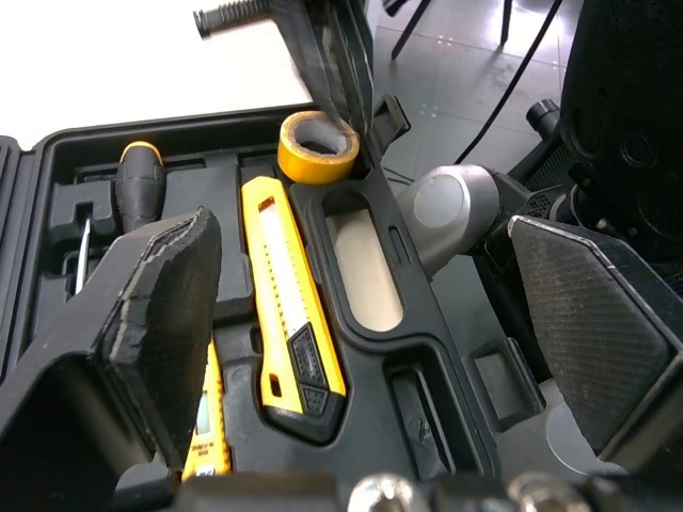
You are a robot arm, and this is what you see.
closer to viewer the spot at [369, 219] vs the spot at [453, 238]	spot at [369, 219]
the spot at [403, 406] vs the roll located at [317, 145] nearer	spot at [403, 406]
the roll located at [317, 145] distance from the spot at [487, 358] (millimeters)	152
estimated depth of the spot at [51, 145] (millimeters)	238
camera-to-spot at [583, 353] distance (millimeters)	74
